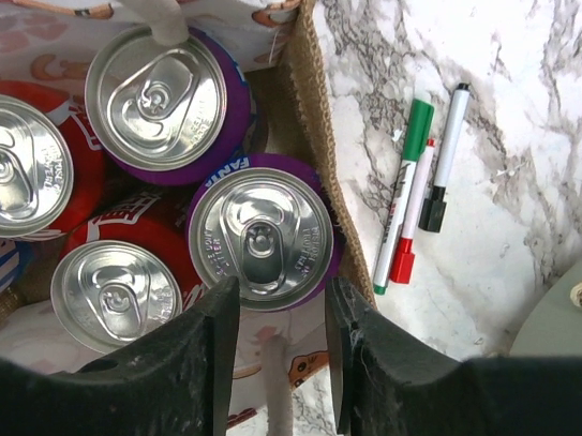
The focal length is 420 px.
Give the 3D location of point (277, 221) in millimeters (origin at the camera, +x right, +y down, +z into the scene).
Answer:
(-5, 1, 152)

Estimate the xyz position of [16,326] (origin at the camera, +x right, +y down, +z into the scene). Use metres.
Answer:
(-0.145, 0.057, 0.223)

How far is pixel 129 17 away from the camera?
14.6 cm

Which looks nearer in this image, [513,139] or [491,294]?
[513,139]

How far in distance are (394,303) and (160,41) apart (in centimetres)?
24.8

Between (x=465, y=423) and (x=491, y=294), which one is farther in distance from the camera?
(x=491, y=294)

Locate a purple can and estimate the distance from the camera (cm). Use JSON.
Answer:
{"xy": [260, 235], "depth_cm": 15.3}

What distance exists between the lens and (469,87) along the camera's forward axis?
292mm

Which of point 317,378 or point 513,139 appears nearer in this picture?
point 513,139

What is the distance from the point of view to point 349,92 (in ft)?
0.929

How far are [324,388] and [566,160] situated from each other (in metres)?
0.257

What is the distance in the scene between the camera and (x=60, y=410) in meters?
0.040

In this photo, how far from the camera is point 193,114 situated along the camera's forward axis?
0.540ft

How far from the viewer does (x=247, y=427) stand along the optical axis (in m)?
0.331

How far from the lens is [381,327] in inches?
3.70

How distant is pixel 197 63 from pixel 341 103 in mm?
142

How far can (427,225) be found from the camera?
0.300 metres

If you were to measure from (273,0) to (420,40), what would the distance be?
3.92 inches
